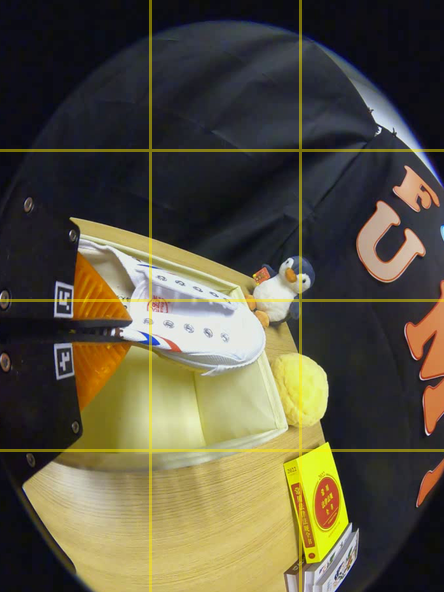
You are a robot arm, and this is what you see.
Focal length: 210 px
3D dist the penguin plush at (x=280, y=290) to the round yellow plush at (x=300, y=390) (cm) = 27
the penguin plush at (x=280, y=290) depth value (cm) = 53
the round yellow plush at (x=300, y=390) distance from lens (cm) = 34
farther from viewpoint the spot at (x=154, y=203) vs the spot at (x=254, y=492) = spot at (x=154, y=203)
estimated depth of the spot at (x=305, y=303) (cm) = 77
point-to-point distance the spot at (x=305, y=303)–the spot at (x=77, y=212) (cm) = 119
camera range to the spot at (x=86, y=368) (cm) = 8
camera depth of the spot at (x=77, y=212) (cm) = 71
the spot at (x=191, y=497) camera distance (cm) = 19
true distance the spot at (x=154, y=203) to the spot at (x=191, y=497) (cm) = 96
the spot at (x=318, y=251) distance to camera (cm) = 78
